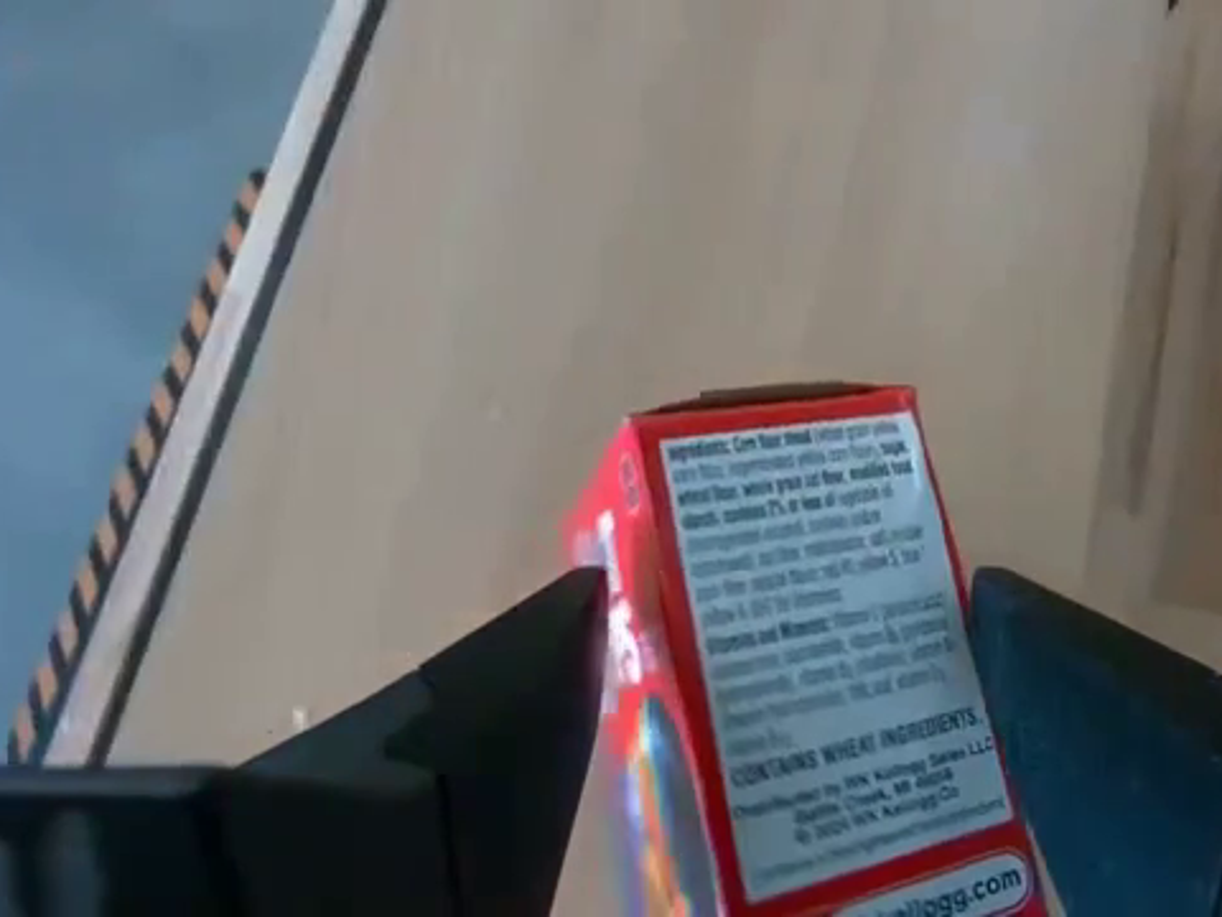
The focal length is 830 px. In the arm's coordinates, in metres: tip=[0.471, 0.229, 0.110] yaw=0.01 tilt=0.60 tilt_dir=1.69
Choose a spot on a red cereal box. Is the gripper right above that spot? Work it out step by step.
Red cereal box: at (795, 635)
Where the gripper would land: (802, 609)
Offset right in the image ≈ 0.000 m
Offset up in the image ≈ -0.003 m
Image right, in the arm's axes = (cos(yaw), sin(yaw)) = (cos(0.01), sin(0.01)) = (1.000, 0.010)
Image up, in the arm's axes = (-sin(yaw), cos(yaw)) = (-0.010, 1.000)
Move = offset right × image right + offset up × image up = 0.000 × (1.000, 0.010) + (-0.003) × (-0.010, 1.000) = (0.000, -0.003) m
Goal = tip + move = (0.471, 0.229) + (0.000, -0.003) = (0.471, 0.226) m
Distance to move = √(0.000² + (-0.003)²) = 0.003 m
Lined up (within 0.02 m)? 0.003 < 0.02, so yes
